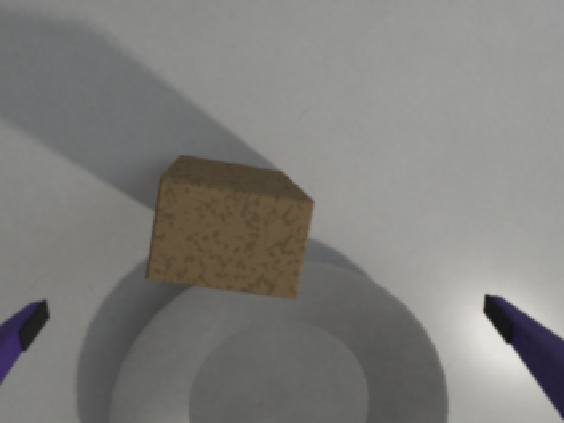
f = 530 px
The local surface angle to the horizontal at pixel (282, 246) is 0°.
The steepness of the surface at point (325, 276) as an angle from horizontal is 24°.
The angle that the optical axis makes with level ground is 78°.
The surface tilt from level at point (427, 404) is 26°.
